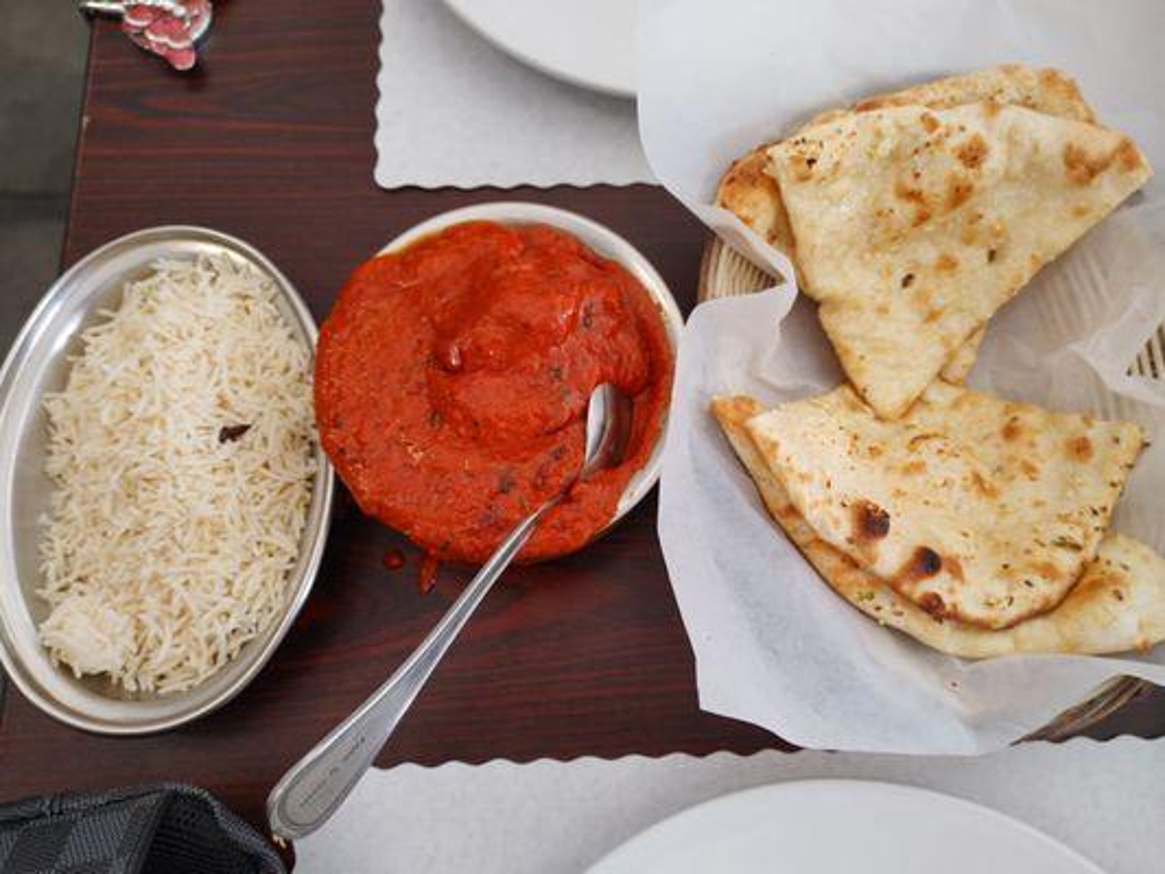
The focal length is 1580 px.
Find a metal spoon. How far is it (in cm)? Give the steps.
Pixel: (407, 682)
Opposite edges: (276, 835), (630, 403)
Apparent size = √((630 - 276)² + (835 - 403)²) = 559 px
Physical size ≈ 17.9 cm
Distance from the camera = focal length × physical size / apparent size = 1580 × 17.9 / 559 = 50.6 cm
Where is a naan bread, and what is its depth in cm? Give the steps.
Pixel: (954, 492)
Opposite edges: (766, 462), (1107, 523)
Apparent size = √((1107 - 766)² + (523 - 462)²) = 346 px
Physical size ≈ 11.7 cm
Distance from the camera = focal length × physical size / apparent size = 1580 × 11.7 / 346 = 53.4 cm
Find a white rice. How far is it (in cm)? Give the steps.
Pixel: (175, 477)
Opposite edges: (136, 691), (219, 258)
Apparent size = √((219 - 136)² + (691 - 258)²) = 441 px
Physical size ≈ 15.8 cm
Distance from the camera = focal length × physical size / apparent size = 1580 × 15.8 / 441 = 56.6 cm
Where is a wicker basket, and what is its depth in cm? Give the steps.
Pixel: (1148, 363)
Opposite edges: (720, 241), (1139, 695)
Apparent size = √((1139 - 720)² + (695 - 241)²) = 618 px
Physical size ≈ 21.4 cm
Distance from the camera = focal length × physical size / apparent size = 1580 × 21.4 / 618 = 54.7 cm
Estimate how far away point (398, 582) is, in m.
0.57
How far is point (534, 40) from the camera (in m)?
0.61
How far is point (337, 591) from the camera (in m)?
0.57
